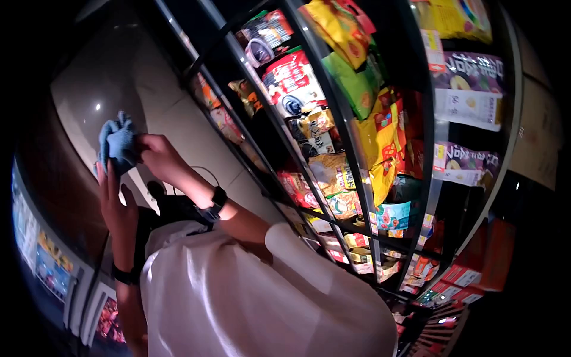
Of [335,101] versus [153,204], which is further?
[153,204]

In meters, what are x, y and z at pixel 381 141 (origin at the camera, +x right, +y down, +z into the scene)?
(0.319, -0.176, 0.579)

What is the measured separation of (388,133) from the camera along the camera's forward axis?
0.565 meters

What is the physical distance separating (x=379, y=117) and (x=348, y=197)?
557 millimetres

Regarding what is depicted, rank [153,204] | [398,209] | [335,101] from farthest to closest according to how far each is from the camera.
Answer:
[153,204]
[398,209]
[335,101]

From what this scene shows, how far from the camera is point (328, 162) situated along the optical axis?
81.8 centimetres

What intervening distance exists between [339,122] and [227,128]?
0.812 meters

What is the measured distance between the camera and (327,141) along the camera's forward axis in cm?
75.6

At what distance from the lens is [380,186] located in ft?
2.410

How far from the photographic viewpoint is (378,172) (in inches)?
27.65

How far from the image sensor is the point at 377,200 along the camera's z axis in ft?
2.603

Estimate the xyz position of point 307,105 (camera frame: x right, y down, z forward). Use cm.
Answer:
(6.0, -32.3, 63.8)

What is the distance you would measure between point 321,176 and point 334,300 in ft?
2.369

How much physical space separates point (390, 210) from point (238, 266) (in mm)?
797

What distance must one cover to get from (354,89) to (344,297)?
0.518 m

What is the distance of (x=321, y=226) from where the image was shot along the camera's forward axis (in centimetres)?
160.1

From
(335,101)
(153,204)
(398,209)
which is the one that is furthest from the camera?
(153,204)

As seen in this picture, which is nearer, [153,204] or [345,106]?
[345,106]

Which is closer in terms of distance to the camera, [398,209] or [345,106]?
[345,106]

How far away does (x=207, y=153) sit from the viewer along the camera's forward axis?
1.102 m

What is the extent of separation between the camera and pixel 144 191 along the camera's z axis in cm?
93.5

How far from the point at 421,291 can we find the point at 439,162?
149.5 cm

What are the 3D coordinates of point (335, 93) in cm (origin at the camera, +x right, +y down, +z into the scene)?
(12.8, -28.3, 46.3)
